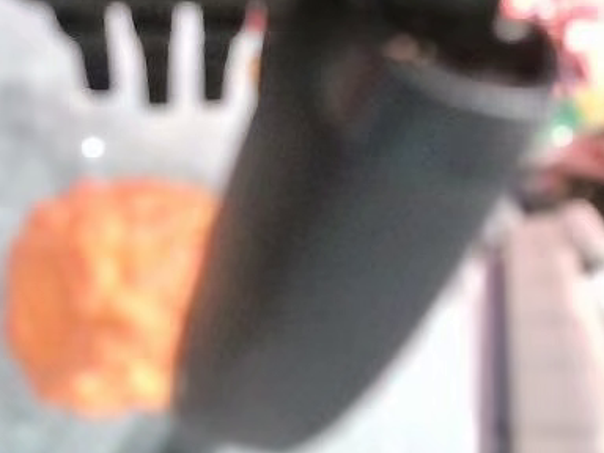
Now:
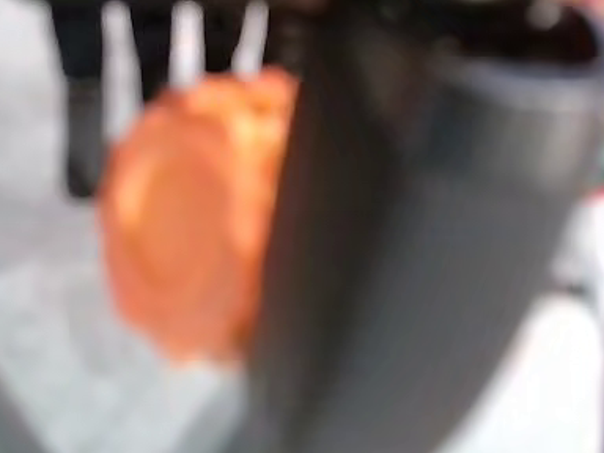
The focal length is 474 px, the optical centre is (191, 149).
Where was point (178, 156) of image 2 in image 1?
[81, 197]
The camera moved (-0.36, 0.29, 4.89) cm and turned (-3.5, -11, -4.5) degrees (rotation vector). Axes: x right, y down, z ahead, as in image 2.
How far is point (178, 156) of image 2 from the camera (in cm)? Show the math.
Match in image 1: (81, 197)
Lens distortion: small
With the camera's turn undone = (81, 197) rotated by (3.5, 11, 4.5) degrees = (172, 162)
Shift in x = 172 − 178 = -6 px, too small to triangulate
Depth by eye ≈ 12.8 cm
